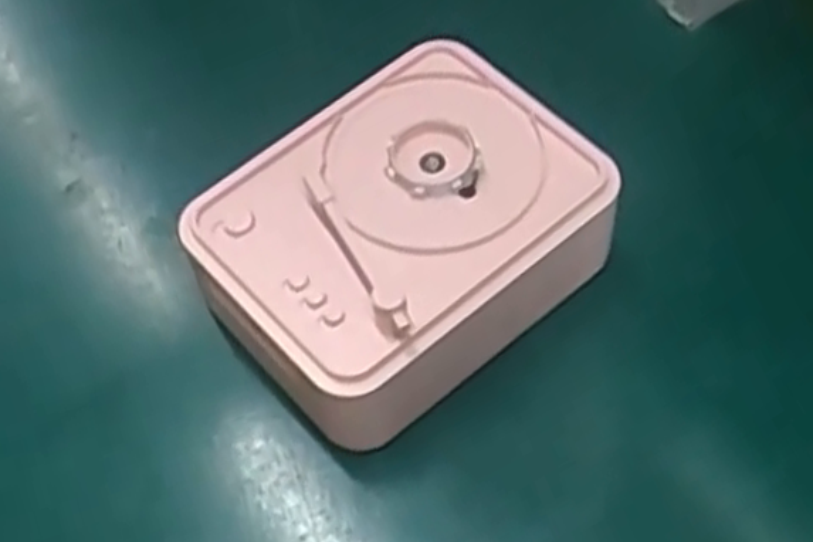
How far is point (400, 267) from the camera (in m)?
0.335
